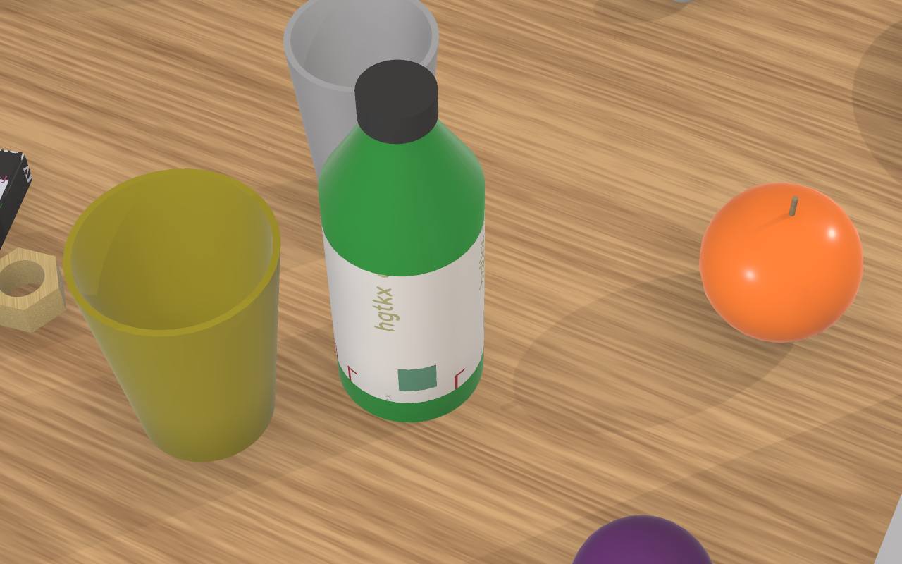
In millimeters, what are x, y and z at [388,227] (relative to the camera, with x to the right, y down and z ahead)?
(-23, -20, 603)

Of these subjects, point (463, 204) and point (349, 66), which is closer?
point (463, 204)

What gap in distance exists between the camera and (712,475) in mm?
680

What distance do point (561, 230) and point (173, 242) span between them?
19.1cm

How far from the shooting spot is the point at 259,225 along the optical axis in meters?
0.643

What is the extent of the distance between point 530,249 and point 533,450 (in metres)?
0.110

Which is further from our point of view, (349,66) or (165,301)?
(349,66)

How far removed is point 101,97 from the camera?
0.822 m

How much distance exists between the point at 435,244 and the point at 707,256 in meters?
0.147

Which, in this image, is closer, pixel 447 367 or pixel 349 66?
pixel 447 367

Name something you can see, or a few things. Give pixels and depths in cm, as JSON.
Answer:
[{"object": "bottle", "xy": [404, 250], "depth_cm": 60.7}]

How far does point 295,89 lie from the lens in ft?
2.294

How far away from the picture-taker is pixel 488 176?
786mm

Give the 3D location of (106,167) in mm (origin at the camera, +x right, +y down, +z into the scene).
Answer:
(-168, -56, 792)

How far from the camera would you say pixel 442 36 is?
847 millimetres

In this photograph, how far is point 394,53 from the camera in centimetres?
73.2

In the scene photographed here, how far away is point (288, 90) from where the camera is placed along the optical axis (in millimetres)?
823

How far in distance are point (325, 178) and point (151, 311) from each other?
117 mm
